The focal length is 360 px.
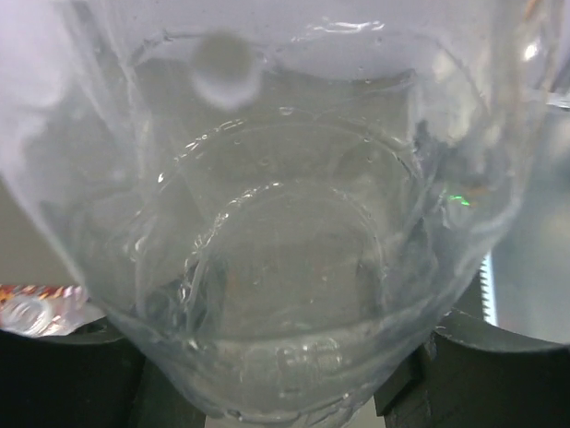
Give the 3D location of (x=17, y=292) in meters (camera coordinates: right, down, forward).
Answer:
(-0.375, 0.111, 0.503)

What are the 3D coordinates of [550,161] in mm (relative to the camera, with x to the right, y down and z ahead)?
(473, -93, 631)

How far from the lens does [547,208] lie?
57.7 centimetres

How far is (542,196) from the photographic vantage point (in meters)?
0.59

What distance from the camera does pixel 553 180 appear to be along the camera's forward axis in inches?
23.91

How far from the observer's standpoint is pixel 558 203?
1.905ft

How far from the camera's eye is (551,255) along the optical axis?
53.0 cm

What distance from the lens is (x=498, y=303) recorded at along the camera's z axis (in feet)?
1.61

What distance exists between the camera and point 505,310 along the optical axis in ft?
1.59

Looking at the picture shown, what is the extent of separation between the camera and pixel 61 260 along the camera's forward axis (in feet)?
1.76

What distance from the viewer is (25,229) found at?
1.875 ft
